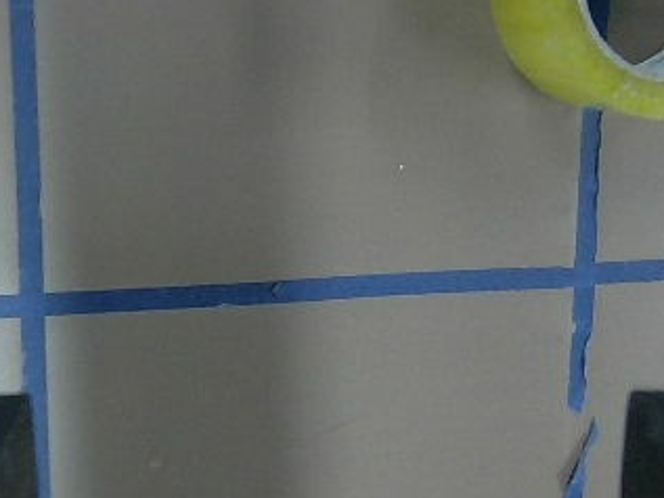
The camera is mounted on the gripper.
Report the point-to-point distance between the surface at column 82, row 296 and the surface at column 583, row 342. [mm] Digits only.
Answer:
215
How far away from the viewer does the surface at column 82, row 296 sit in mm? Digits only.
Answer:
390
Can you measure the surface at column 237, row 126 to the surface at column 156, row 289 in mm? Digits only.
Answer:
74
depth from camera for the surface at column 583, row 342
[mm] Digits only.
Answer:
438
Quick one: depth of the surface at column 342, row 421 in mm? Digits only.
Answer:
424
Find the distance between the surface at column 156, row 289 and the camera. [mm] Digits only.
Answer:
395
